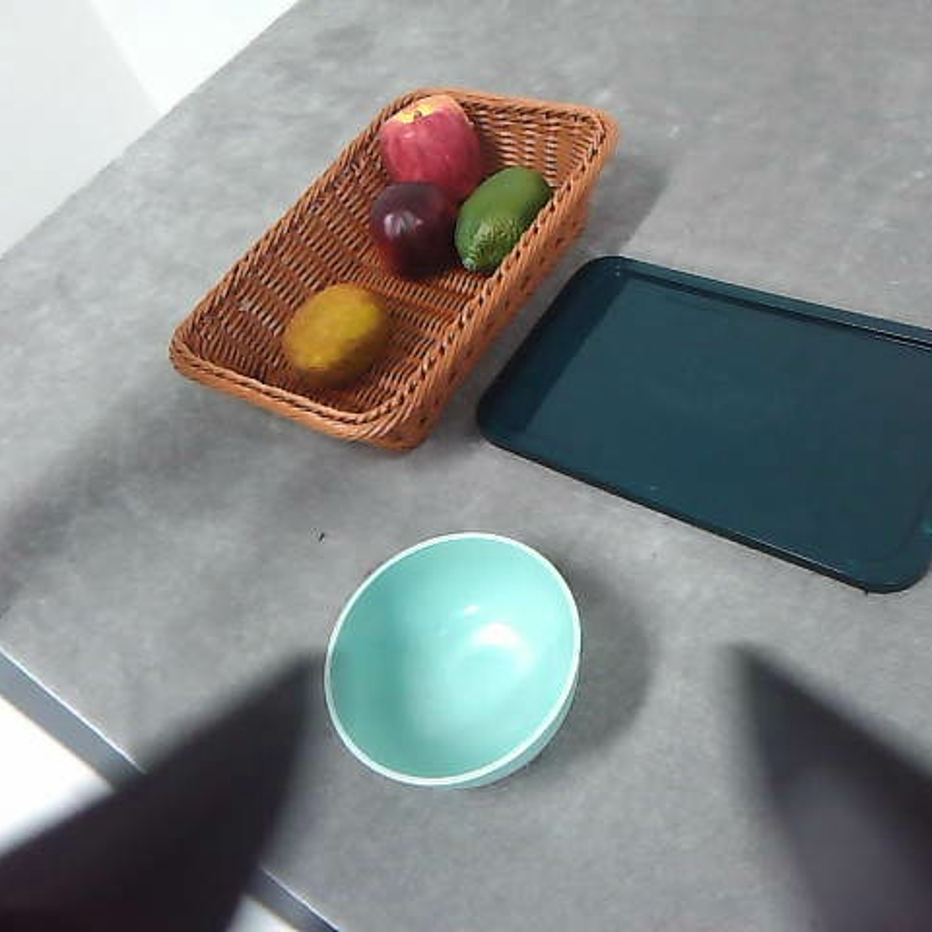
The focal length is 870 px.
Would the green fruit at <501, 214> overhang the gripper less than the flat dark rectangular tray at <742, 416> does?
Yes.
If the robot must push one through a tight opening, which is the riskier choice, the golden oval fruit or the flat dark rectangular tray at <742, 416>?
The flat dark rectangular tray.
